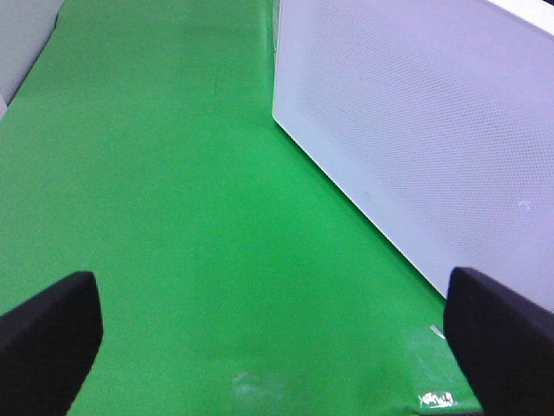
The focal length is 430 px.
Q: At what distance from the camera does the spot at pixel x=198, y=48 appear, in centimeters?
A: Around 64.1 centimeters.
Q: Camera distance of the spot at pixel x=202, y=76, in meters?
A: Roughly 0.597 meters from the viewpoint.
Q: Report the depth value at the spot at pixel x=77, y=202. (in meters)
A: Around 0.449 meters.
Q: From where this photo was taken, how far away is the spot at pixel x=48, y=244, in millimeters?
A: 416 millimeters from the camera.
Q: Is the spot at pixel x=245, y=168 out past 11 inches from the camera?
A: yep
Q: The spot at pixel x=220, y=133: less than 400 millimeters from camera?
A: nope
